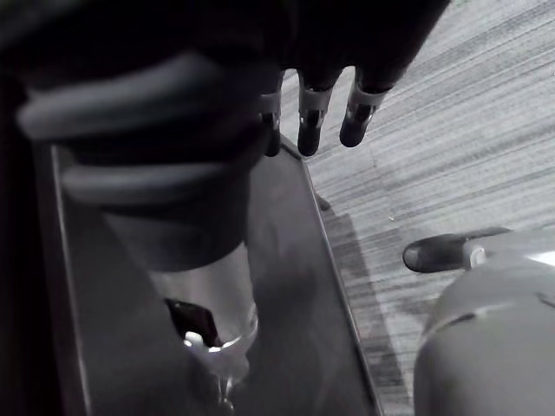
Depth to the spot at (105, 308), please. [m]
0.111 metres
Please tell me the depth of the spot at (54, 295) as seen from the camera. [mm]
102 millimetres
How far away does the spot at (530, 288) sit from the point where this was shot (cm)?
14.6 centimetres
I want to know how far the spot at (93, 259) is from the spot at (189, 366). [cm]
6.9 centimetres
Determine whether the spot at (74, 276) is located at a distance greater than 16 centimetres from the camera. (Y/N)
N
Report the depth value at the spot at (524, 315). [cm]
13.1 centimetres
